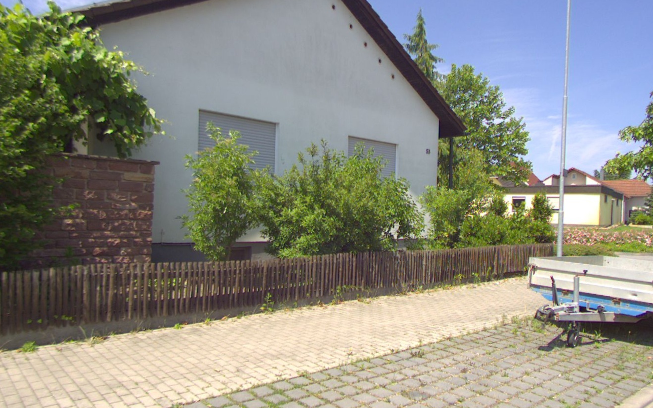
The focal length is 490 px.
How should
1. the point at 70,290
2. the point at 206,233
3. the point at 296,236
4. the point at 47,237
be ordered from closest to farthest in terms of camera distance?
the point at 70,290 → the point at 47,237 → the point at 206,233 → the point at 296,236

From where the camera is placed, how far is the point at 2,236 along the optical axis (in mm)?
5061

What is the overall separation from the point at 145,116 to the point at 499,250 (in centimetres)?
775

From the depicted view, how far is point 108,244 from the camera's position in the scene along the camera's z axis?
7.16 metres

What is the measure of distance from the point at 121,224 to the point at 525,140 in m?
26.6

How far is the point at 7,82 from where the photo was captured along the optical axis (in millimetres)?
5382

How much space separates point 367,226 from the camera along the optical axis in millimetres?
8261

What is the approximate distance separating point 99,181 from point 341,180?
365cm

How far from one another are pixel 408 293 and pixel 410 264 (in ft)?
1.70

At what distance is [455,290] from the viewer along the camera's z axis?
30.1 ft

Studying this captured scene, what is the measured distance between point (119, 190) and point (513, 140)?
27.1 meters

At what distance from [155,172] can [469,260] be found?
6.44 meters

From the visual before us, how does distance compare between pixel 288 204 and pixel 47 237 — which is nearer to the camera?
pixel 47 237

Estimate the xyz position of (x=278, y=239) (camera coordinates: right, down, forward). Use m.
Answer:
(-0.83, 0.59, 8.40)

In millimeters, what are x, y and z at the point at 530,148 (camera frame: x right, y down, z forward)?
(12524, -3235, 30491)

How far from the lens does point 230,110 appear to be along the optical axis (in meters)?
9.76

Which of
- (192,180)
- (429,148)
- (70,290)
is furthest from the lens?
(429,148)

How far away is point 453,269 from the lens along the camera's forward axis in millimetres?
9873

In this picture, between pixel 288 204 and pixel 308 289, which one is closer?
pixel 308 289

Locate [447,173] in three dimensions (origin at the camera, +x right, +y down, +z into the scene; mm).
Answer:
(4291, -1031, 17533)

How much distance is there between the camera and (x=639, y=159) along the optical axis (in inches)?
368

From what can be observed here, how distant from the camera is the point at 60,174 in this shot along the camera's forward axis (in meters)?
6.73

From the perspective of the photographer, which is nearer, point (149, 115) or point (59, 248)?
point (59, 248)
